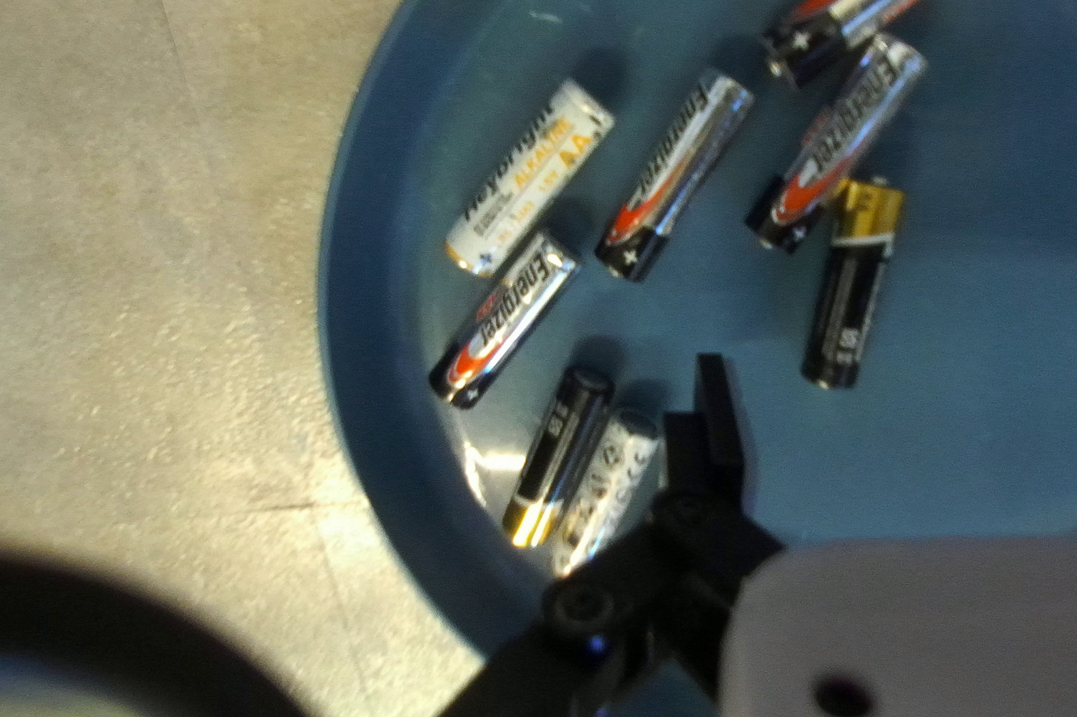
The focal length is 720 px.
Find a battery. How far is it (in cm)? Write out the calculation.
Pixel: (537, 168)
Edge pixels: (459, 265), (592, 98)
Apparent size = √((592 - 459)² + (265 - 98)²) = 213 px
Actual size ≈ 4.8 cm
Depth = focal length · actual size / apparent size = 720 · 4.8 / 213 = 16.2 cm
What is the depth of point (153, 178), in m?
0.18
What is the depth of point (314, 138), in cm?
17.6
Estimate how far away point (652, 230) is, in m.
0.17
